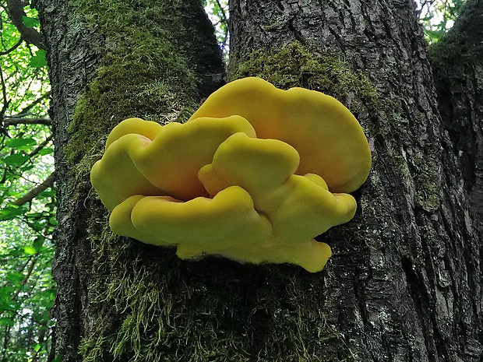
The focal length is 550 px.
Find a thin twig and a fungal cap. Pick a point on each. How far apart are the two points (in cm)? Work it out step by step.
Thin twig: at (26, 121), depth ≈ 161.2 cm
Fungal cap: at (299, 128), depth ≈ 59.8 cm
Difference across the image ≈ 70.8 cm
Depth difference = 161.2 - 59.8 = 101.4 cm
Distance = √(difference across the image² + depth difference²) = √(70.8² + 101.4²) = 123.7 cm
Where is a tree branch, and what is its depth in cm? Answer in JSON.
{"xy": [36, 191], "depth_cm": 159.4}
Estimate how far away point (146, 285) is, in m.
0.626
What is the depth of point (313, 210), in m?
0.560
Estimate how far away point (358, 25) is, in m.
0.783
